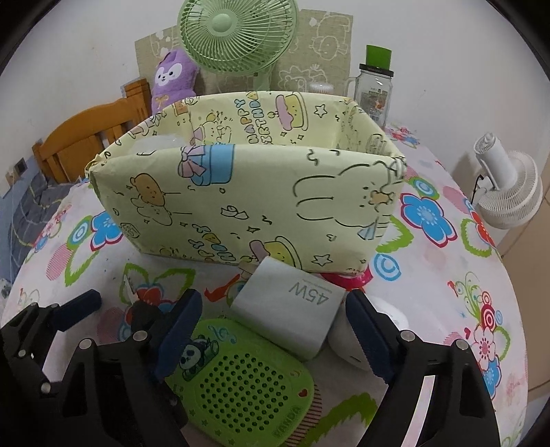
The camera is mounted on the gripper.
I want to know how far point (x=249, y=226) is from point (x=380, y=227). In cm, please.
7.5

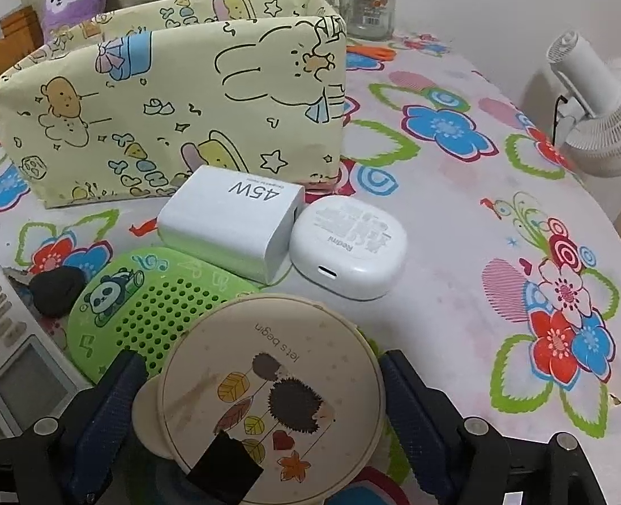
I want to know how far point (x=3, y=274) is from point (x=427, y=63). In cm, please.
46.3

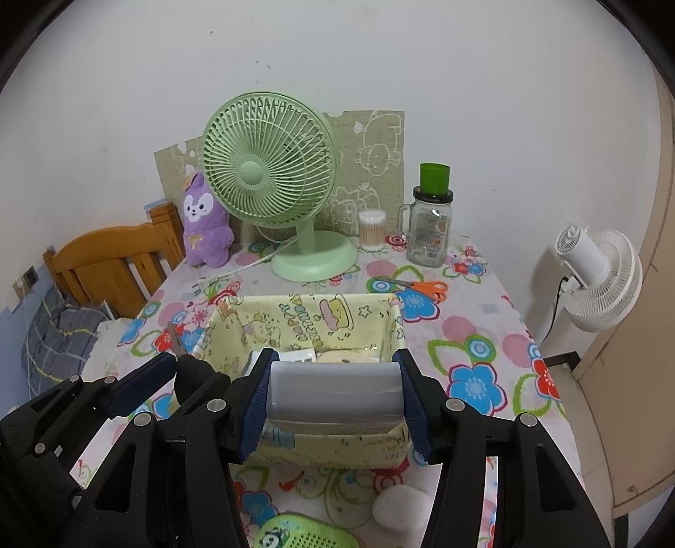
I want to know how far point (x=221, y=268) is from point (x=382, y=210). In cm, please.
36.7

